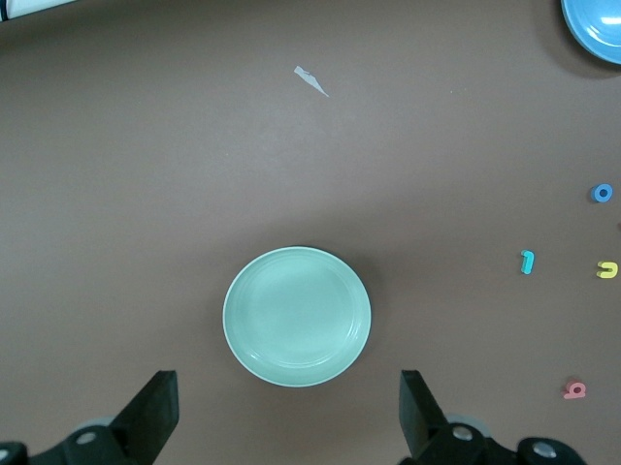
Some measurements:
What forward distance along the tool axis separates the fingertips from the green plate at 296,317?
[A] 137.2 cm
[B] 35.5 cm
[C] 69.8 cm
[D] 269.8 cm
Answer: B
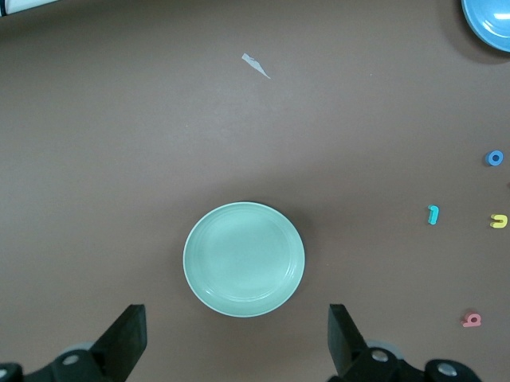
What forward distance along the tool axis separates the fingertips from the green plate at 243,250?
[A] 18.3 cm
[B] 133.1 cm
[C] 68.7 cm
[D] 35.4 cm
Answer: D
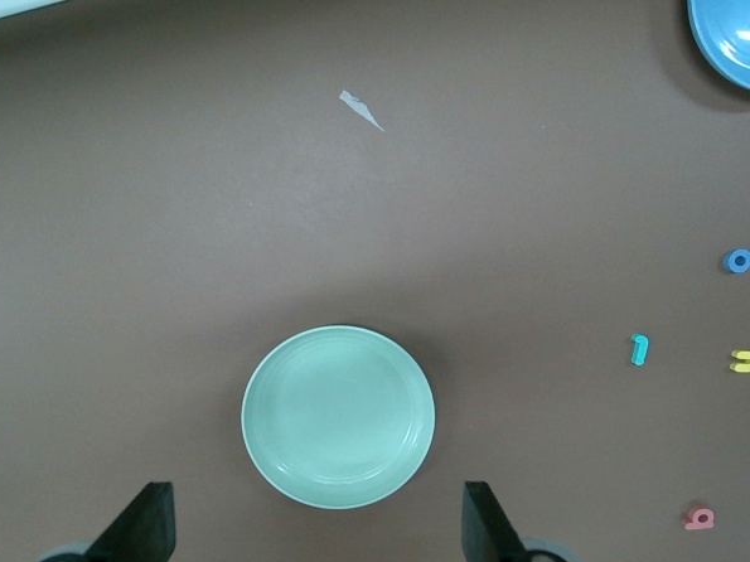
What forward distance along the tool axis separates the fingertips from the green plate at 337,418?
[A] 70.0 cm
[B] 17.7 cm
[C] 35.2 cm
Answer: C
